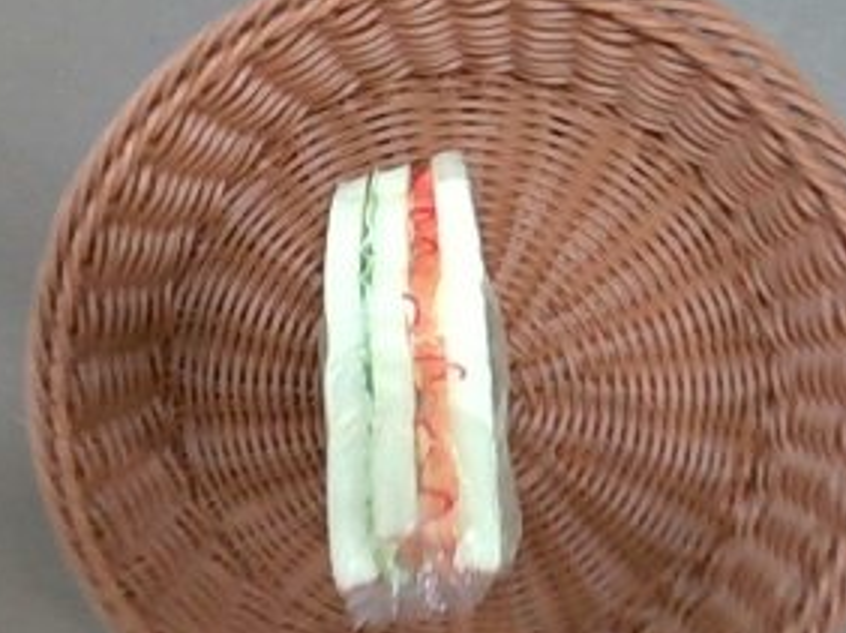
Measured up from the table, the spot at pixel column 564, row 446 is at 17 millimeters.
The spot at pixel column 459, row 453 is 111 millimeters above the table.
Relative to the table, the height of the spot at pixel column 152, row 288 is 20 millimeters.
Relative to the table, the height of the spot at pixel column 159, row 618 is 44 millimeters.
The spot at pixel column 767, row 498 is 22 millimeters above the table.
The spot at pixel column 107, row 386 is 33 millimeters above the table.
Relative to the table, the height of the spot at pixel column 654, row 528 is 16 millimeters.
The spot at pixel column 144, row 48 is 0 millimeters above the table.
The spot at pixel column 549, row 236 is 18 millimeters above the table.
